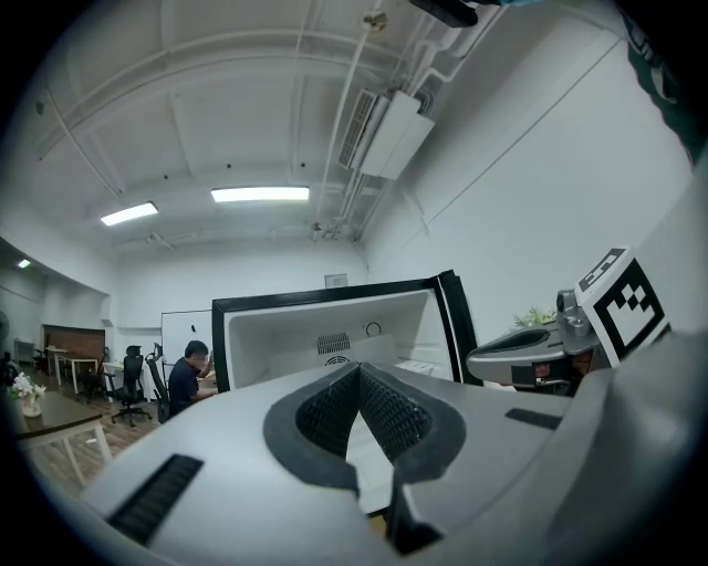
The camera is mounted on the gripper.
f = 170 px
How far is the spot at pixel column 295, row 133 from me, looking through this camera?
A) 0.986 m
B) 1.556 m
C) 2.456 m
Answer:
B
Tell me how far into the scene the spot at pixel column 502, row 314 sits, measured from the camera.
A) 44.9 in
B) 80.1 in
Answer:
A
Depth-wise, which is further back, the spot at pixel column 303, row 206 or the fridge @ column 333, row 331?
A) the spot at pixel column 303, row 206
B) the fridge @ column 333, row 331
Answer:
A
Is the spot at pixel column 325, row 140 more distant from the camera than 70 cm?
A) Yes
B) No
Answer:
A
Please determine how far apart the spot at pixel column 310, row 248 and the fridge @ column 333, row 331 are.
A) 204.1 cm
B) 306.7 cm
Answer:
B
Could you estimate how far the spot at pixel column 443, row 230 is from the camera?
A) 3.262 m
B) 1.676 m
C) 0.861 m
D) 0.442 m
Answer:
B
